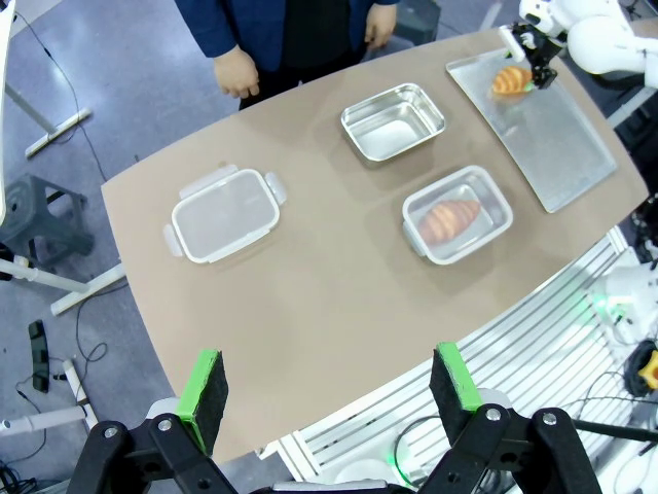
Question: What's the camera's distance to the surface at [588, 270], in centimetres?
Answer: 81.3 centimetres

Question: The surface at [427, 413] and the surface at [471, 104]: distance, in centimetres?
Answer: 67.9 centimetres

Question: Is the surface at [471, 104] less than 150 centimetres away from where the picture was taken?
Answer: Yes

Question: Determine the distance from the surface at [588, 270] to the surface at [223, 324]. Use centimetres.
Answer: 88.9 centimetres

Question: The surface at [49, 449] from the surface at [356, 54], distance, in centimetres?
Answer: 217.4 centimetres

Question: Compare the depth of the surface at [356, 54] and the surface at [427, 413]. Which is farther?
Answer: The surface at [356, 54]

Question: Range to the surface at [55, 278], in centimetres?
Answer: 122.0 centimetres

